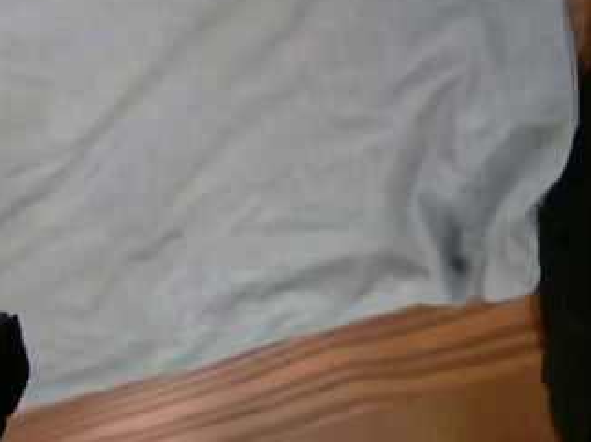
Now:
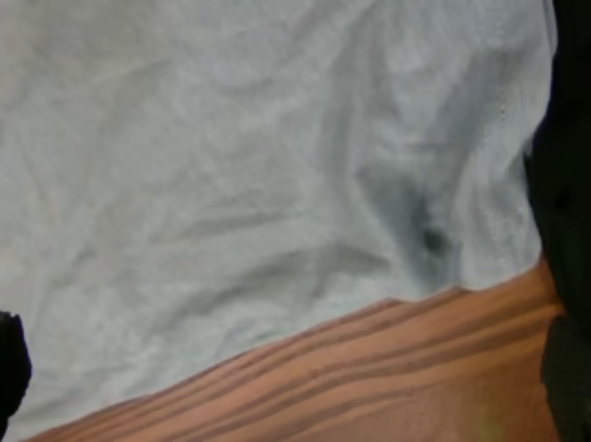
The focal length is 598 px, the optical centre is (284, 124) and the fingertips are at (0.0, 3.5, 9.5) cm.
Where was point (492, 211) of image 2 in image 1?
[512, 241]
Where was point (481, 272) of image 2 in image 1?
[497, 287]
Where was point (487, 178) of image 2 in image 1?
[512, 216]
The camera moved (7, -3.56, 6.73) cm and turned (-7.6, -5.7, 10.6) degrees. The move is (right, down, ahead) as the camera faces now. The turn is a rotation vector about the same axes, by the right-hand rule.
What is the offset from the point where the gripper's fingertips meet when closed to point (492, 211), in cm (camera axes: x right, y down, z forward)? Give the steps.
Same point in image 1: (512, 241)
Lens distortion: small
Corrected for the turn = (512, 241) rotated by (7.6, 5.7, -10.6) degrees = (591, 113)
Shift in x = 591 - 492 = 99 px
Pixels from centre = 591 - 284 = 307 px
Depth = (focal length * move right - pixels from centre * move ahead) / shift = (598 * 7 - 307 * 6.73) / 99 = (4186 - 2066.11) / 99 = 2119.89 / 99 = 21.4 cm
Right of the camera = (x - centre x) * depth / focal length = (492 - 284) * 21.4 / 598 = 7.4 cm
Down from the camera = (y - centre y) * depth / focal length = (211 - 124) * 21.4 / 598 = 3.1 cm
Offset = (right, down, depth) - fingertips = (7.4, 3.1, 21.4) - (0.0, 3.5, 9.5) = (7.4, -0.4, 11.9) cm
Between the fingers? no
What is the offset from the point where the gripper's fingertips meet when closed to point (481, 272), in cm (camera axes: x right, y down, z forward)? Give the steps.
Same point in image 1: (497, 287)
Lens distortion: small
Corrected for the turn = (497, 287) rotated by (7.6, 5.7, -10.6) degrees = (581, 162)
Shift in y = 162 - 272 = -110 px
Pixels from centre = 162 - 124 = 38 px
Depth = (focal length * move down - pixels from centre * move ahead) / shift = (598 * (-3.56) - 38 * 6.73) / (-110) = (-2128.88 - 255.74) / (-110) = -2384.62 / (-110) = 21.7 cm
Right of the camera = (x - centre x) * depth / focal length = (481 - 284) * 21.7 / 598 = 7.1 cm
Down from the camera = (y - centre y) * depth / focal length = (272 - 124) * 21.7 / 598 = 5.4 cm
Offset = (right, down, depth) - fingertips = (7.1, 5.4, 21.7) - (0.0, 3.5, 9.5) = (7.1, 1.9, 12.2) cm
Between the fingers? no
